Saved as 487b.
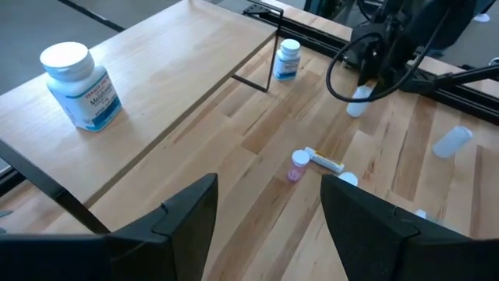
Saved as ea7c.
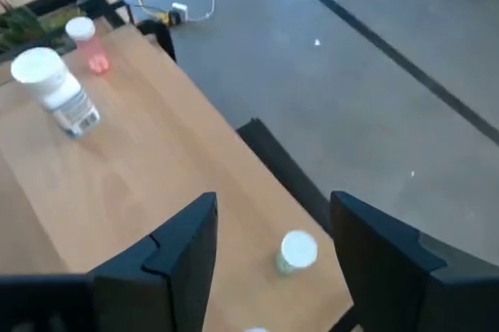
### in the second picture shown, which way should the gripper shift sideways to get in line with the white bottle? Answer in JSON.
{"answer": "left"}

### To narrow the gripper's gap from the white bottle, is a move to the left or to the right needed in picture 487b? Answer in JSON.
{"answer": "left"}

